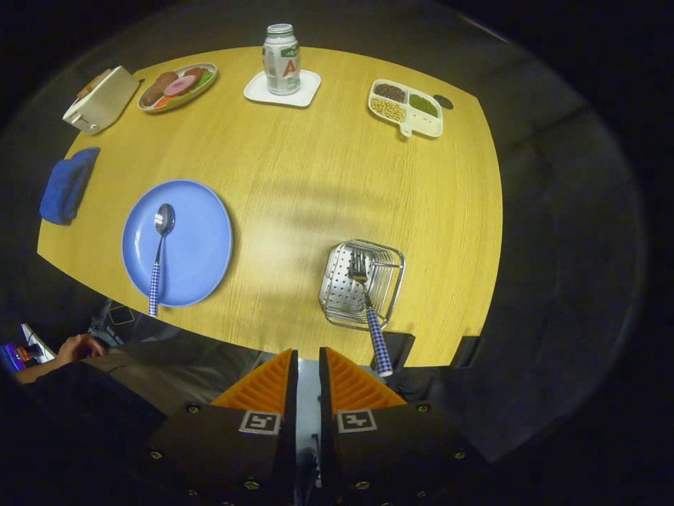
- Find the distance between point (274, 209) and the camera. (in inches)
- 12.9 in
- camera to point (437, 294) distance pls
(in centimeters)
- 36.4 cm
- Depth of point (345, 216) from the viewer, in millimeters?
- 342 mm
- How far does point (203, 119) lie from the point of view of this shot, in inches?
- 12.2 in
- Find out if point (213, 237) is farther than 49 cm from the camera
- no
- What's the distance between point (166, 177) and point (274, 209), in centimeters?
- 21.5 cm
